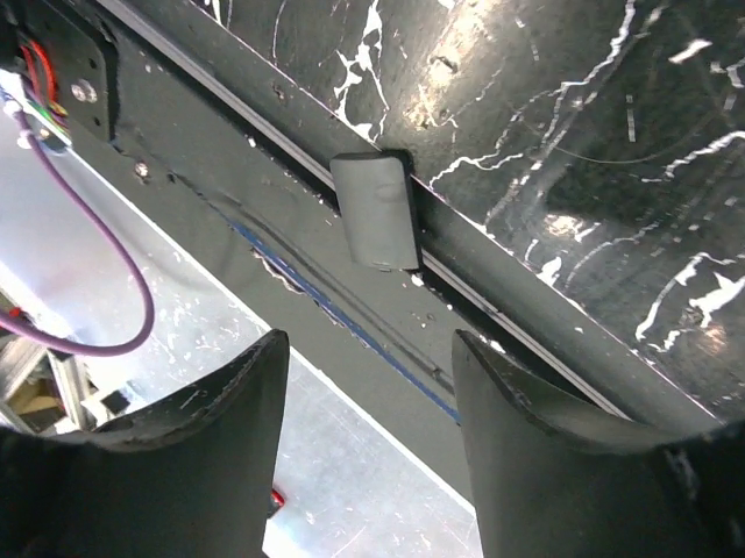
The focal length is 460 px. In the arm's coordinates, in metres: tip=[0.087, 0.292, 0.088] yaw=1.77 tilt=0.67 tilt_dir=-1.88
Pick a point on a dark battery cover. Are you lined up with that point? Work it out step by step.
Dark battery cover: at (370, 180)
Going straight down, the gripper lands at: (474, 246)
Gap right in the picture ≈ -0.046 m
Gap up in the picture ≈ 0.027 m
Picture right, in the arm's axes = (cos(yaw), sin(yaw)) = (cos(1.77), sin(1.77)) = (-0.198, 0.980)
Picture up, in the arm's axes = (-sin(yaw), cos(yaw)) = (-0.980, -0.198)
Move = gap right * picture right + gap up * picture up = -0.046 * (-0.198, 0.980) + 0.027 * (-0.980, -0.198) = (-0.017, -0.050) m
New position = tip + move = (0.087, 0.292) + (-0.017, -0.050) = (0.070, 0.242) m
Distance to move = sqrt((-0.017)^2 + (-0.050)^2) = 0.053 m
Lined up (within 0.02 m)? 0.053 >= 0.02, so no
